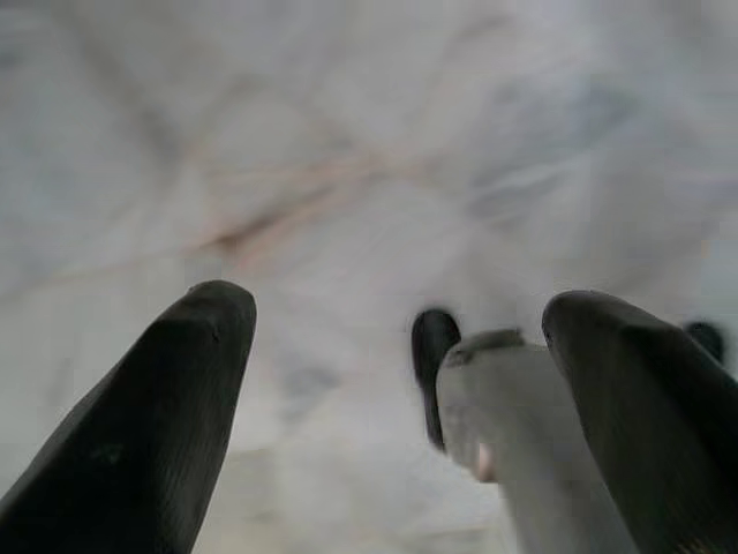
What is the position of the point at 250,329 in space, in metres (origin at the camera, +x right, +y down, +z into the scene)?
(-0.026, 0.011, 0.100)

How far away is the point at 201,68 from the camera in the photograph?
75.0 centimetres

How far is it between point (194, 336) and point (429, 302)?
0.57m

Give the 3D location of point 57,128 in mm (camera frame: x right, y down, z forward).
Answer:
(-528, -248, 779)

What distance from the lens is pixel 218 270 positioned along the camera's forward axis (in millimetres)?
662

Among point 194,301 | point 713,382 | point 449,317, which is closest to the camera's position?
point 713,382

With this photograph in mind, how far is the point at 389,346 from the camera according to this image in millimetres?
636

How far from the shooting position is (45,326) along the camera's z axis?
752mm

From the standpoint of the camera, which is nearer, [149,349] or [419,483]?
[149,349]

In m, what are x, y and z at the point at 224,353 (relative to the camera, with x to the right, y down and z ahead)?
(-0.025, 0.013, 0.079)

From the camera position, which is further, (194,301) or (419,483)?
(419,483)

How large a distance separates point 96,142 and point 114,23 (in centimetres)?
20.3

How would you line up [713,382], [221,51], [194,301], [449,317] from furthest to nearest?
[221,51] > [449,317] > [194,301] > [713,382]

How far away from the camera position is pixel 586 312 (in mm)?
90

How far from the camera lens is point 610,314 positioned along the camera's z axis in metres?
0.08

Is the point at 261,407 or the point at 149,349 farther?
the point at 261,407

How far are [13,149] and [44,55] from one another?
0.17 m

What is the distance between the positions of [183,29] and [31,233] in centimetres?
41.8

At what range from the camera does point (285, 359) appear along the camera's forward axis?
0.64 meters

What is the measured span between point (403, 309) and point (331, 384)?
0.463 ft

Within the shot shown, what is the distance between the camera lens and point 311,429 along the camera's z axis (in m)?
0.64

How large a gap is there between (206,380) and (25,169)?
918 mm

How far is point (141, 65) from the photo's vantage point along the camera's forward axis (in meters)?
0.77
